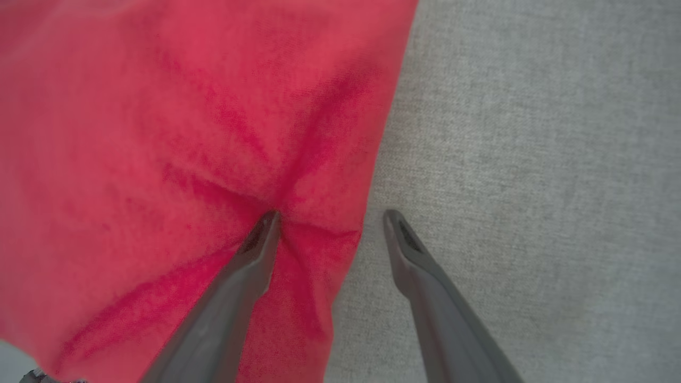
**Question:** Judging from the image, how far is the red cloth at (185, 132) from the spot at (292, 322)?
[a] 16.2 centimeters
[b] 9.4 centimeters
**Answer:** b

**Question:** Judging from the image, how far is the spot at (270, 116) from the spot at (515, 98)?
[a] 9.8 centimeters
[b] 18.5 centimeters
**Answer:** a

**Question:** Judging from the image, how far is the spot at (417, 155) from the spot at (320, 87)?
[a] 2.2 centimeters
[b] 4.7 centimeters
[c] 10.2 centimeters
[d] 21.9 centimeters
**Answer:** b

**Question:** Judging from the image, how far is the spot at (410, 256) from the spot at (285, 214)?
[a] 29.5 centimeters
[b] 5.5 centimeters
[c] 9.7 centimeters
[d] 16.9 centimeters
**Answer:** b

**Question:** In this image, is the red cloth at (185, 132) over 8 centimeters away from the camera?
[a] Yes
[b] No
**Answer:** a

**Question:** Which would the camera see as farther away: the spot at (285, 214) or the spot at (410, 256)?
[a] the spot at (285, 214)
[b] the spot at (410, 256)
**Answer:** a

